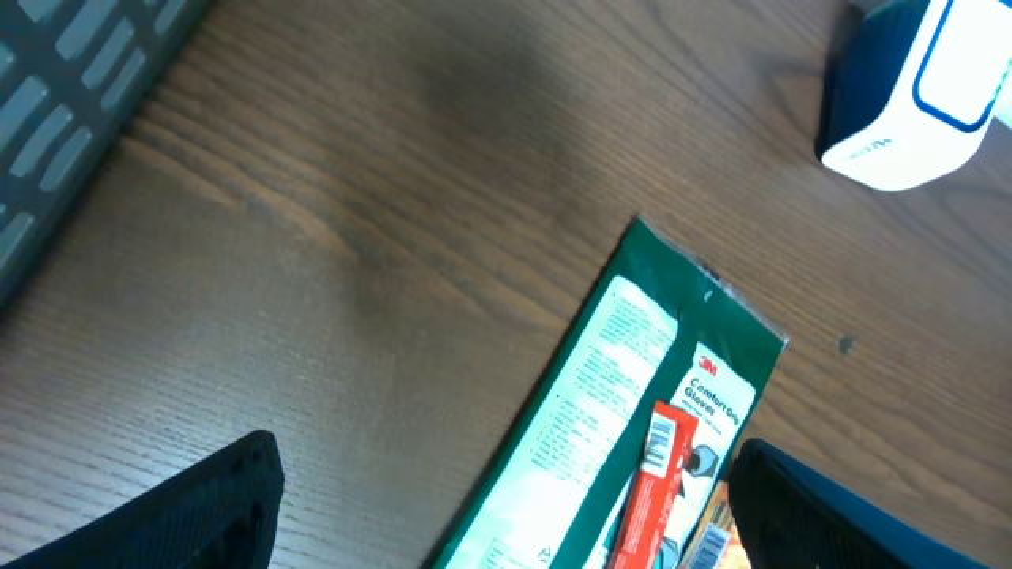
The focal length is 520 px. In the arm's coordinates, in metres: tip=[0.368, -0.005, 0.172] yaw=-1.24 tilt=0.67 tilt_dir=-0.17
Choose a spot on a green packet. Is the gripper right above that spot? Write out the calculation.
Green packet: at (666, 342)
Going straight down, the gripper lands at: (380, 390)
Gap right in the image ~ 0.166 m
Gap up in the image ~ 0.028 m
Image right, in the arm's axes = (cos(yaw), sin(yaw)) = (cos(-1.24), sin(-1.24)) = (0.325, -0.946)
Image up, in the arm's axes = (-sin(yaw), cos(yaw)) = (0.946, 0.325)
Move = gap right * image right + gap up * image up = 0.166 * (0.325, -0.946) + 0.028 * (0.946, 0.325) = (0.080, -0.148) m
Goal = tip + move = (0.368, -0.005) + (0.080, -0.148) = (0.448, -0.153) m
Distance to move = sqrt(0.080**2 + (-0.148)**2) = 0.168 m
Lined up (within 0.02 m)? 0.168 >= 0.02, so no
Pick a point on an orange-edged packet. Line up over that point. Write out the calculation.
Orange-edged packet: at (672, 424)
Going straight down, the gripper lands at: (380, 390)
Gap right in the image ~ 0.167 m
Gap up in the image ~ -0.020 m
Image right, in the arm's axes = (cos(yaw), sin(yaw)) = (cos(-1.24), sin(-1.24)) = (0.325, -0.946)
Image up, in the arm's axes = (-sin(yaw), cos(yaw)) = (0.946, 0.325)
Move = gap right * image right + gap up * image up = 0.167 * (0.325, -0.946) + (-0.020) * (0.946, 0.325) = (0.035, -0.164) m
Goal = tip + move = (0.368, -0.005) + (0.035, -0.164) = (0.403, -0.169) m
Distance to move = sqrt(0.035**2 + (-0.164)**2) = 0.168 m
Lined up before the move (within 0.02 m)? 0.168 >= 0.02, so no
